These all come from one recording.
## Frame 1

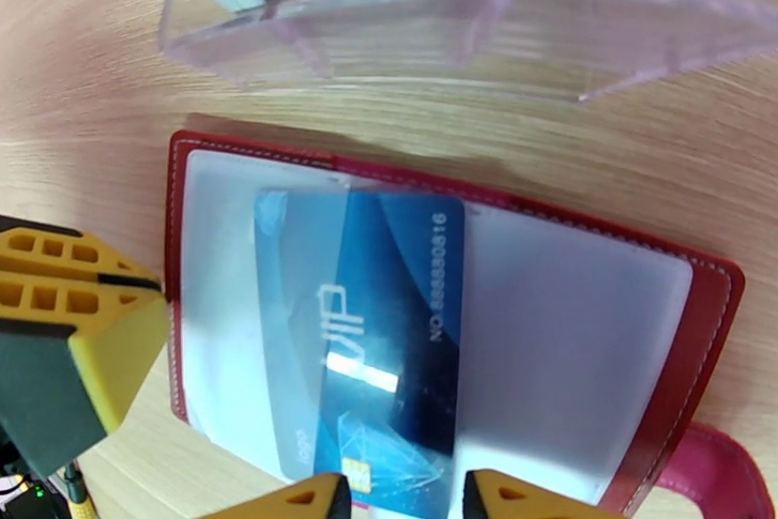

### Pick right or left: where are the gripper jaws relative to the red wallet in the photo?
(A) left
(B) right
(A)

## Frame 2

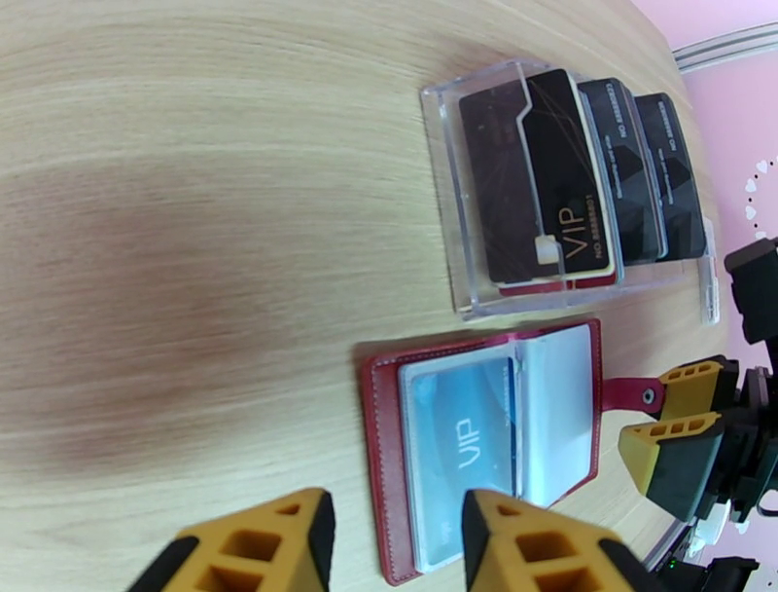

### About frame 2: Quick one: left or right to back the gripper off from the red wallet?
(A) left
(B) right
(A)

